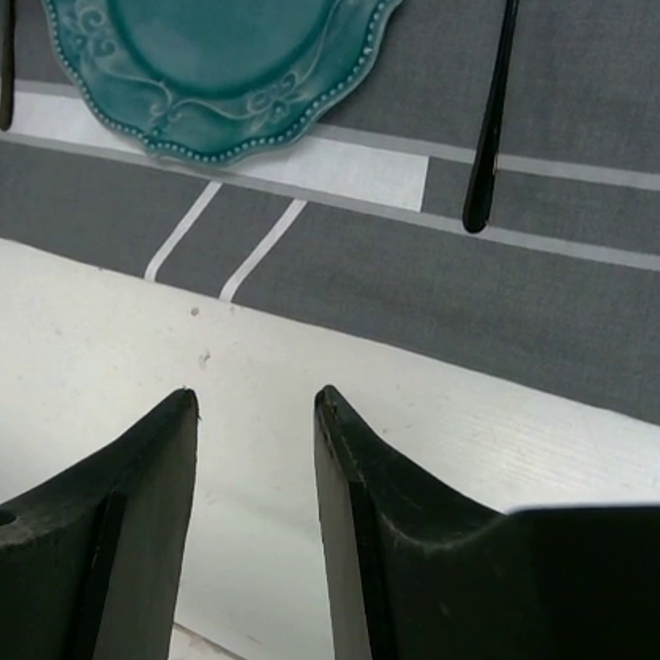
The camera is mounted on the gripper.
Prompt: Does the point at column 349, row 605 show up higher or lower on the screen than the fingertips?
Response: The point at column 349, row 605 is lower in the picture.

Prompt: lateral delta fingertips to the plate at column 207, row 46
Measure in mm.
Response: Best guess: 28 millimeters to the left.

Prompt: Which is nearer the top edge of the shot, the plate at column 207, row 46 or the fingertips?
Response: The plate at column 207, row 46 is nearer the top of the shot than the fingertips.

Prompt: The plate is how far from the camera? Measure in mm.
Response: Roughly 314 millimeters from the viewpoint.

